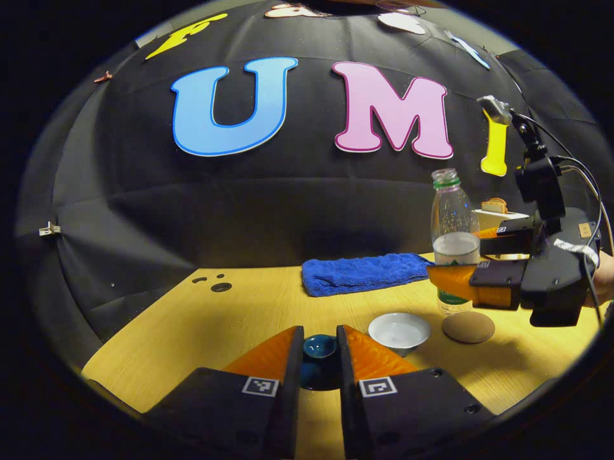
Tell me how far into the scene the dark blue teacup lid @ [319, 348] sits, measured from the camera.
11.5 cm
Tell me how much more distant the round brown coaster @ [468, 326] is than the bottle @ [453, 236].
3.5 cm
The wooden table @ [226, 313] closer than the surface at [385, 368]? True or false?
false
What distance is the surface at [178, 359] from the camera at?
19.0 cm
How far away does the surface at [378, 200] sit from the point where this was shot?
47.3 cm
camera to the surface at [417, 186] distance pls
46.1 cm
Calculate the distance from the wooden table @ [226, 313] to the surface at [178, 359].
15.2 cm
